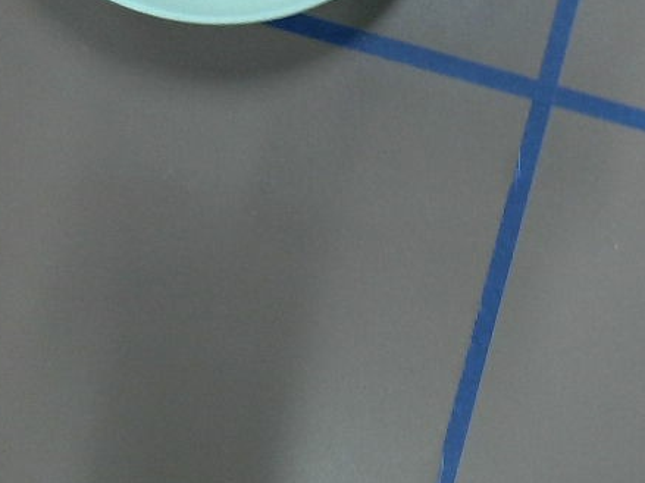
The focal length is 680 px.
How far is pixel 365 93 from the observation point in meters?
0.35

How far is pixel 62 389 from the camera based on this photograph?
353 millimetres

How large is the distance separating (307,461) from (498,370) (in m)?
0.11

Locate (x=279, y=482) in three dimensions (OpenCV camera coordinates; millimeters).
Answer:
(-21, 122, 346)

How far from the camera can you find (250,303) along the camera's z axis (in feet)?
1.15

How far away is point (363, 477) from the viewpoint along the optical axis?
0.34 metres

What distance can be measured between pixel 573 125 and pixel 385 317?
0.466 feet

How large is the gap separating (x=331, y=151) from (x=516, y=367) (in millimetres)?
148

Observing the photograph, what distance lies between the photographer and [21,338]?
35.5 cm

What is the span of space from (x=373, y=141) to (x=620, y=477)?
8.52 inches

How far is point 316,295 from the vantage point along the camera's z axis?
0.35 m

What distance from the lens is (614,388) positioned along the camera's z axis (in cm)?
34.1

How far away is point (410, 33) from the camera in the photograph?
13.88 inches

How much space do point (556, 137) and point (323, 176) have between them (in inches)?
4.88

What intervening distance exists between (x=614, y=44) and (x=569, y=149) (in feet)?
0.20

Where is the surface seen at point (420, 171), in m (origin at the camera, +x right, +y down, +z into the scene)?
(0.051, -0.037, 0.351)

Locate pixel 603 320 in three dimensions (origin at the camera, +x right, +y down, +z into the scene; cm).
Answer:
(14.7, 4.2, 34.4)

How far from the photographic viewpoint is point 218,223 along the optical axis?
1.161 feet
